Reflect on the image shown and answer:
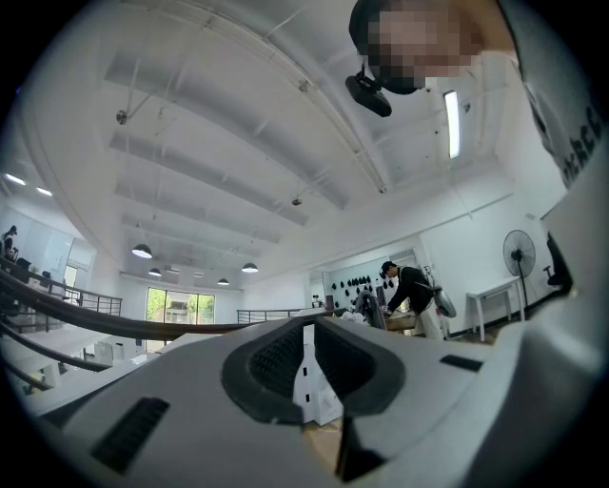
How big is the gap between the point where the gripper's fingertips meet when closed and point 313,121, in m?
2.677

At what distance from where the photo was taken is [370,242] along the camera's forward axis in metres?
3.160

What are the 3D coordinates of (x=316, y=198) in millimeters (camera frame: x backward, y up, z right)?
(-3671, 1179, 276)

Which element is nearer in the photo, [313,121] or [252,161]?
[313,121]

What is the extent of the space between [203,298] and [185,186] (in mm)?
5311

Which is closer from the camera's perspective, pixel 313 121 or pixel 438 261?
pixel 313 121

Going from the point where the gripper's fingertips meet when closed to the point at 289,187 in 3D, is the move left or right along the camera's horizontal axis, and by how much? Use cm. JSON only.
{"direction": "left", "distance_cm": 39.1}

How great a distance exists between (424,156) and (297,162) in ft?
8.893

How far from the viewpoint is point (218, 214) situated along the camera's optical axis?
3.866m

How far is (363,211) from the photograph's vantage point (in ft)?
11.404

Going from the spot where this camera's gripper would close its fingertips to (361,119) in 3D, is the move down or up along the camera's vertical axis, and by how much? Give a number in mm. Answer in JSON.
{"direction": "up", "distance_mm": 1976}

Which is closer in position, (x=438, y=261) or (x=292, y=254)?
(x=438, y=261)

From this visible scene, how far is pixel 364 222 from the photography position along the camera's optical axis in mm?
3372

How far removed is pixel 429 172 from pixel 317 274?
5053 millimetres

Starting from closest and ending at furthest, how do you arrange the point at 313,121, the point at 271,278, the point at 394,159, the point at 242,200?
the point at 313,121 → the point at 394,159 → the point at 242,200 → the point at 271,278

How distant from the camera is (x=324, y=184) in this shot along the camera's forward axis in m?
3.100

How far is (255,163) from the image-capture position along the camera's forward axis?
258.3 centimetres

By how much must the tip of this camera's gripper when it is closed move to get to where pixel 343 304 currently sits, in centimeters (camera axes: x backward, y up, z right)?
(-517.8, -234.7, 148.7)

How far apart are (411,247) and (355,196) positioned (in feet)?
8.416

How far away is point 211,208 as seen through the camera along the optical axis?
3543 millimetres

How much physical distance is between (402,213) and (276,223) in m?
3.566

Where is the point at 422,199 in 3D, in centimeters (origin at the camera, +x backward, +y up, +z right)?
(-255.1, 95.3, 252.3)

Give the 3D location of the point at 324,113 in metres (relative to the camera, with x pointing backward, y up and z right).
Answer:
(-1.593, 1.810, 0.252)

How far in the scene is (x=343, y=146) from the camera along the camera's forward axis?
231.1cm

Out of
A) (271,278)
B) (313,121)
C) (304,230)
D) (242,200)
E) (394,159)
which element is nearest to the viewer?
(313,121)

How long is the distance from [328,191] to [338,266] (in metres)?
3.022

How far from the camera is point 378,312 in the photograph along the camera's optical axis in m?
0.990
